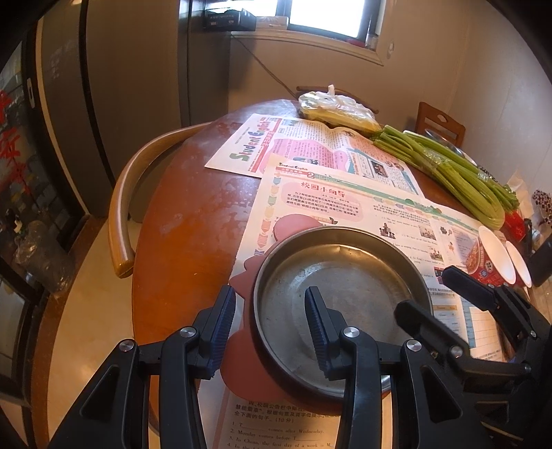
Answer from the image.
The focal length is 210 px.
If you measured from the camera, how much farther would the surface at 262,341 be than the surface at 439,335? Tell me briefly.
Answer: Something like 1.6in.
Quick one: the surface at 442,301 nearer the lens than the surface at 277,74?
Answer: Yes
How much distance separates the camera from the surface at 279,232? Tell me briefly.
Answer: 8.0in.
